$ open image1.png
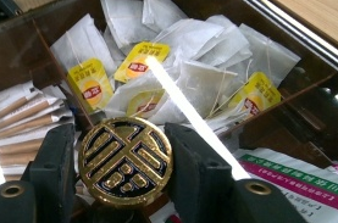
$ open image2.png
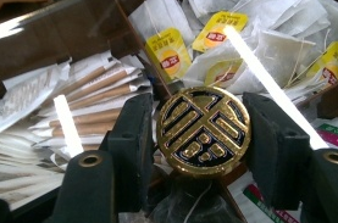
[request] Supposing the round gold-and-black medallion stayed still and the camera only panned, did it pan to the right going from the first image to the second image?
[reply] no
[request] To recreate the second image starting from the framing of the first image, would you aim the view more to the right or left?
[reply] left
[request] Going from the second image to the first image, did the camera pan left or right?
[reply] right
